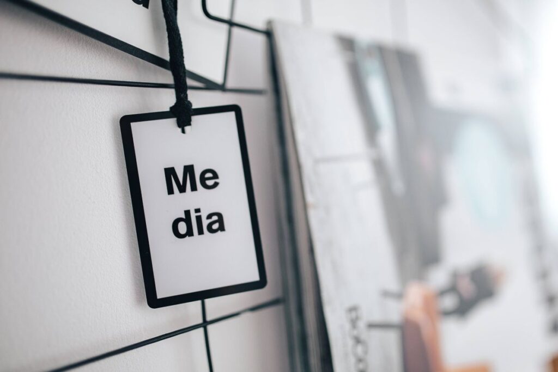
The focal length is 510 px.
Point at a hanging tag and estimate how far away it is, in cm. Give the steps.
Pixel: (193, 205)
Edges: (170, 113), (208, 297)
Span in the image = √((208 − 170)² + (297 − 113)²) = 188 px
Real span ≈ 9.8 cm
Distance = focal length × real span / span in the image = 510 × 9.8 / 188 = 26.6 cm
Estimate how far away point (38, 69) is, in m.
0.245
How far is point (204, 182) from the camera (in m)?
0.270
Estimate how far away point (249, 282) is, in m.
0.275
